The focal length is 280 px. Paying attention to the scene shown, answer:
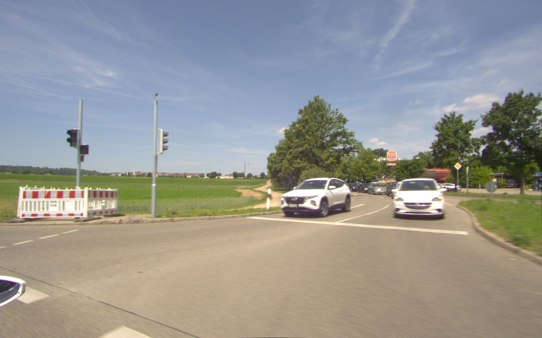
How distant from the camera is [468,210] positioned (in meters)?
12.1

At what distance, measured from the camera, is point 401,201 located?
10.1 m

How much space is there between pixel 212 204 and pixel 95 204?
350 inches

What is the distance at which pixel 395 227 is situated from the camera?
27.6 ft

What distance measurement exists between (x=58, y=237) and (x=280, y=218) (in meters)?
7.36

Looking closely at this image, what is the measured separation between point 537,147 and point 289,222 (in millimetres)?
35511

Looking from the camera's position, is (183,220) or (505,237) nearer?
(505,237)

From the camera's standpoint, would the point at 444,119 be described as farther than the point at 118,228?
Yes

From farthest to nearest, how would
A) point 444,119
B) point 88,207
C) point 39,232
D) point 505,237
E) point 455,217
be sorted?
1. point 444,119
2. point 455,217
3. point 88,207
4. point 39,232
5. point 505,237

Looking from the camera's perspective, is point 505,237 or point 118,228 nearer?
point 505,237

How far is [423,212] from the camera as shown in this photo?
380 inches

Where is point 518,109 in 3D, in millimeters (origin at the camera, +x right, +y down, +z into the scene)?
(26741, -6763, 29985)

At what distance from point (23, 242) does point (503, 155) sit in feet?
131

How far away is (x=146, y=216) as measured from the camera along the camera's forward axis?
11.8 metres

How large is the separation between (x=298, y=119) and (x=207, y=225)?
24897mm

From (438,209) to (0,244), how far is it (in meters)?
12.4

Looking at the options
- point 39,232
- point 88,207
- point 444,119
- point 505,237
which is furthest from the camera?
point 444,119

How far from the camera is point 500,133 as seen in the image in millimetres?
34281

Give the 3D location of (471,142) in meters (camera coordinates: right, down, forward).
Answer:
(28.19, -4.36, 39.11)

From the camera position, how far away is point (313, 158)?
3027 cm

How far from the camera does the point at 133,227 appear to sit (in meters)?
8.70

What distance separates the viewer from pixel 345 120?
31.1 meters

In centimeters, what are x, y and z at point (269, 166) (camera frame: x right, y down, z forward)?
(-38, -143, 5606)
